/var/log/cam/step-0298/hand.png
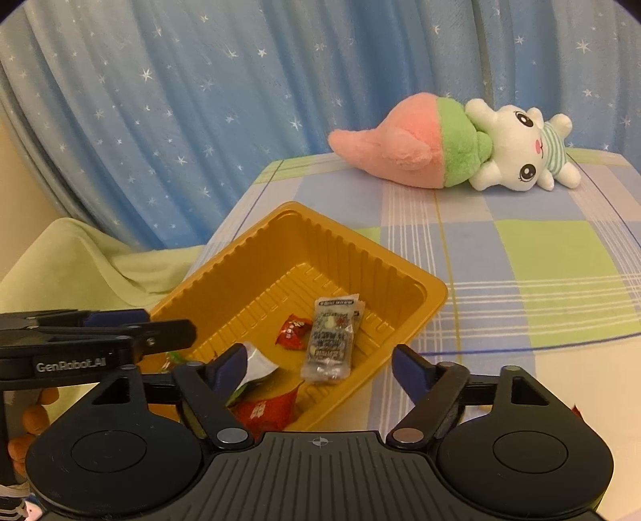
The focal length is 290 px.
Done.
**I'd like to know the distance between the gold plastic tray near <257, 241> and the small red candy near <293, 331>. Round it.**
11 centimetres.

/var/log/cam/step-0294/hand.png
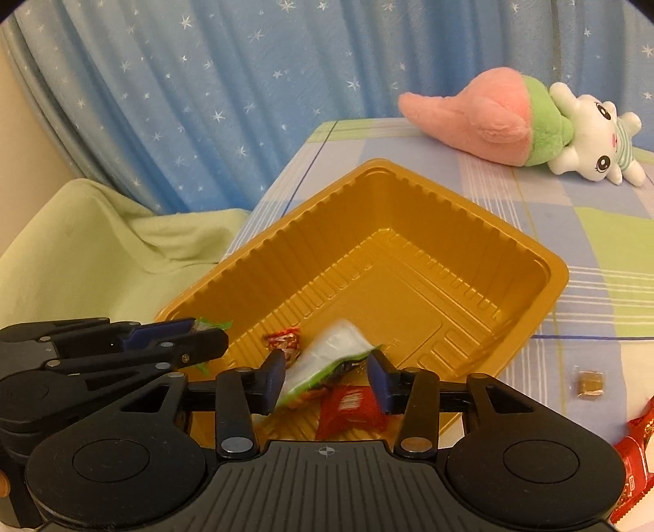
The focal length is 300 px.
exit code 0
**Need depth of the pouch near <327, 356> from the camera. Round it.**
22 centimetres.

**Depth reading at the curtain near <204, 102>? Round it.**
60 centimetres.

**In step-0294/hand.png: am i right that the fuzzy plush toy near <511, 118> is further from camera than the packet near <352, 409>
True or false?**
True.

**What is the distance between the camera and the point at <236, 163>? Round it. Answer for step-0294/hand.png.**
75 centimetres.

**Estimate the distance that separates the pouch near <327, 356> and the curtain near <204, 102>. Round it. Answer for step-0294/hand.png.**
68 centimetres.

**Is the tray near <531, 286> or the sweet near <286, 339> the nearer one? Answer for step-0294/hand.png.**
The tray.

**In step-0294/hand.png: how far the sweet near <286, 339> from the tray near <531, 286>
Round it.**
20 centimetres.

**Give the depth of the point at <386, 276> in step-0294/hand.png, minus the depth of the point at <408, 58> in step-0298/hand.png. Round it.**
-21 centimetres.

